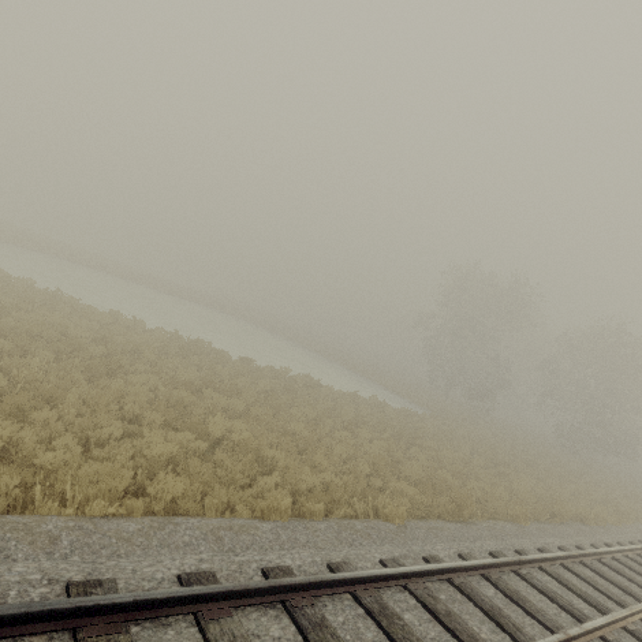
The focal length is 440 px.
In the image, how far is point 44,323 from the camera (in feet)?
43.8

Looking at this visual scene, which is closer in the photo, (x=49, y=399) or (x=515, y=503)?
(x=49, y=399)

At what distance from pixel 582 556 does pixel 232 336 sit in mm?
27234

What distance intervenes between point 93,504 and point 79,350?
8.31 metres

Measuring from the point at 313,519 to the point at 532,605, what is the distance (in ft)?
12.5

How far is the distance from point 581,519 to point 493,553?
9.51 m

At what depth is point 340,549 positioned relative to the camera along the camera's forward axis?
6.90 meters

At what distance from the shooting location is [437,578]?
6807 mm

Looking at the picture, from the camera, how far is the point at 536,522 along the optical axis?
13.4 meters

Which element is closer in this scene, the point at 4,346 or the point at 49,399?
the point at 49,399

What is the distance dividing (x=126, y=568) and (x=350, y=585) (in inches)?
108

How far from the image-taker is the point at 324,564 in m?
6.16

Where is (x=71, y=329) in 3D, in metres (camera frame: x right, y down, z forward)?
(-7.91, 0.29, 14.21)

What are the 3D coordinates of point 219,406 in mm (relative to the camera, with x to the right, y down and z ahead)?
(-2846, 2419, 12542)

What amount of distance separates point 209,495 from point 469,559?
15.8 feet

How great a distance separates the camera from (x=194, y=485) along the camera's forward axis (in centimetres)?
738

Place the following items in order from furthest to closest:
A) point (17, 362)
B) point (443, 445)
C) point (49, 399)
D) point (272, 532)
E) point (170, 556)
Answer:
point (443, 445) > point (17, 362) > point (49, 399) > point (272, 532) > point (170, 556)

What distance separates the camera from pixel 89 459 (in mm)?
7524

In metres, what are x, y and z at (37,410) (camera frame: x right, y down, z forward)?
(-5.30, 1.68, 8.45)

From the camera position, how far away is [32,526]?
5.02m

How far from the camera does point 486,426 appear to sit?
106ft

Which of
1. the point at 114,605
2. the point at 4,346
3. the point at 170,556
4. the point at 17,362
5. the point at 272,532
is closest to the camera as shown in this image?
the point at 114,605
